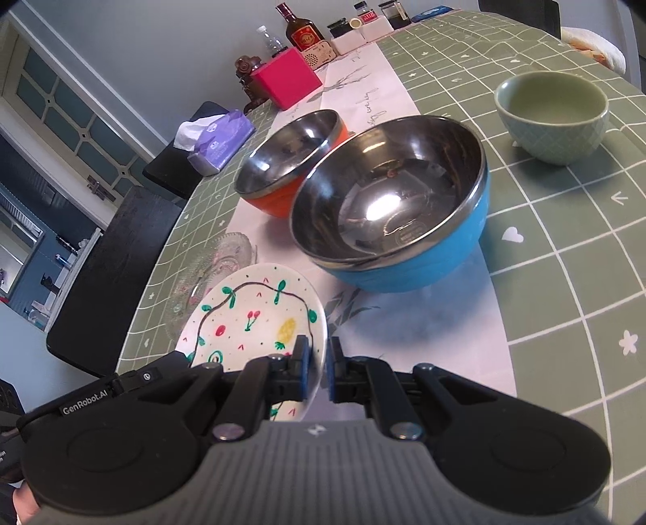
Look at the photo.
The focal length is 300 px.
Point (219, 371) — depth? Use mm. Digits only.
88
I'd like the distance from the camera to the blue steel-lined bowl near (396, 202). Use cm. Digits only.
19.8
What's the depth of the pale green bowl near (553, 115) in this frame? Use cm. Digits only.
17.7
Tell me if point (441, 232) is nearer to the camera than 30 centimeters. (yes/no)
yes
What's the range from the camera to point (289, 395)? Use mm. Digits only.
92
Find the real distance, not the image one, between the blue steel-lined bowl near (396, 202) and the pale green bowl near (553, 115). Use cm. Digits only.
17.9
